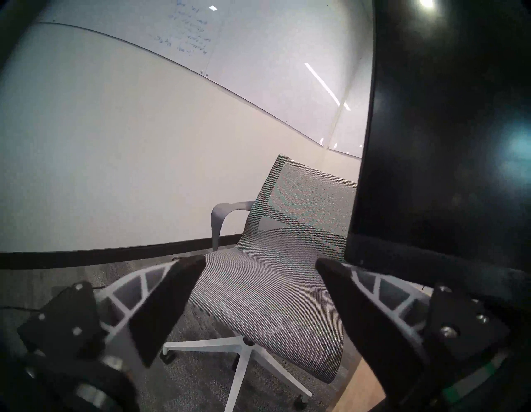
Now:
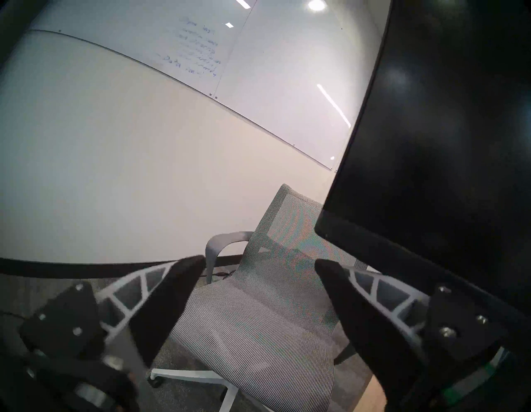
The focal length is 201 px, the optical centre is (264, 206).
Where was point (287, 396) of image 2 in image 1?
[302, 345]
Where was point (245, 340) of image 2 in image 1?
[257, 297]
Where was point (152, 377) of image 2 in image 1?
[164, 352]
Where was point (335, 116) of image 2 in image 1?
[324, 94]
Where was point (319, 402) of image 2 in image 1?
[332, 351]
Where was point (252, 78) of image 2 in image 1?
[242, 55]
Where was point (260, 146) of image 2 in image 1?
[253, 124]
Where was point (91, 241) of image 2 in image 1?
[92, 226]
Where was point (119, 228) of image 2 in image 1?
[119, 211]
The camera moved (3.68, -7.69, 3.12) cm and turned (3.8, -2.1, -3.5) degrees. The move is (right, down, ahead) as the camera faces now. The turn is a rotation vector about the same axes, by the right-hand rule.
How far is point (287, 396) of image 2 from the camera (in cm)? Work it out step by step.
Same point in image 1: (302, 345)
Lens distortion: too large to triangulate
Depth by eye: about 43.2 cm
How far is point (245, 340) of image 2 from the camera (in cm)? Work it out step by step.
Same point in image 1: (257, 297)
Lens distortion: too large to triangulate
Depth by eye: about 57.5 cm
